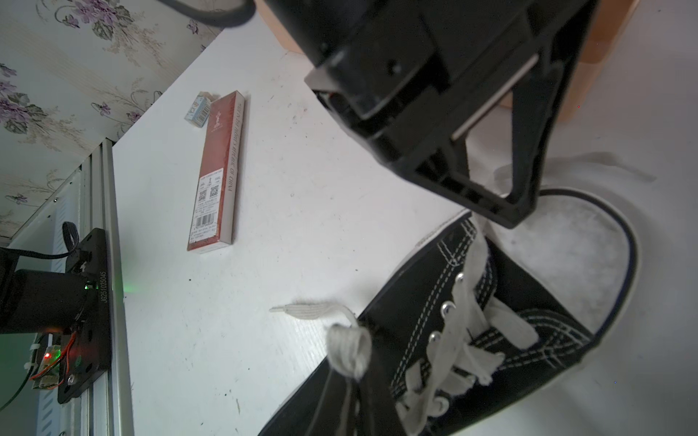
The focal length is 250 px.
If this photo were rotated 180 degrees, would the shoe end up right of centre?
No
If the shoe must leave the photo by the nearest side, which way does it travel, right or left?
Right
